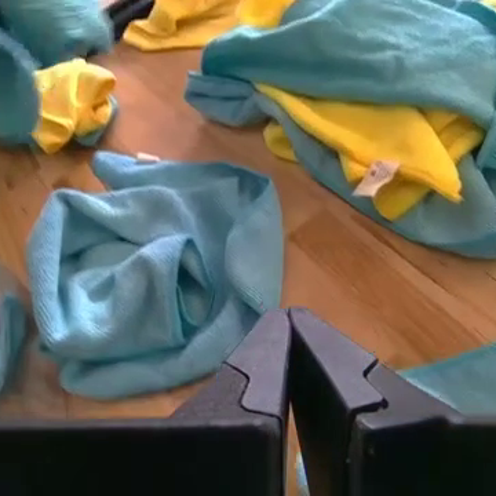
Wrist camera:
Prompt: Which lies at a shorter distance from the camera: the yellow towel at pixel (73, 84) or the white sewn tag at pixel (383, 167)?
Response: The white sewn tag

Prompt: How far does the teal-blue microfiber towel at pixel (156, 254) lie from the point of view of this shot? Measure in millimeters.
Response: 303 mm

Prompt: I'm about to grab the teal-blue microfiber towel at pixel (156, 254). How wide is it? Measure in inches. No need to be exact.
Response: 7 in

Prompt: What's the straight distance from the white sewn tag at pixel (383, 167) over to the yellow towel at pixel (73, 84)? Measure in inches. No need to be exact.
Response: 14 in

